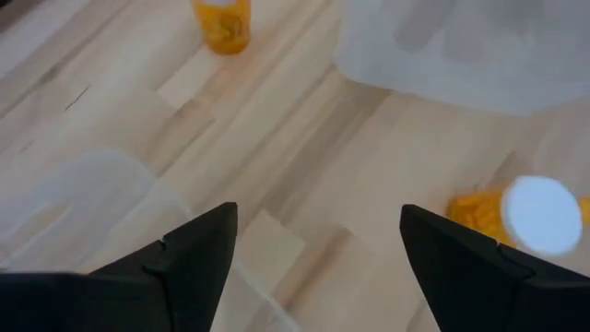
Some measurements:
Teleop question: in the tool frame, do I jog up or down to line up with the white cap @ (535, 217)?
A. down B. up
A. down

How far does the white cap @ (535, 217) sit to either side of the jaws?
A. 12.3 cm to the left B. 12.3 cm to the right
B. 12.3 cm to the right

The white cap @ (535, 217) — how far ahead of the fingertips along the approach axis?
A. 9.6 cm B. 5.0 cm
B. 5.0 cm

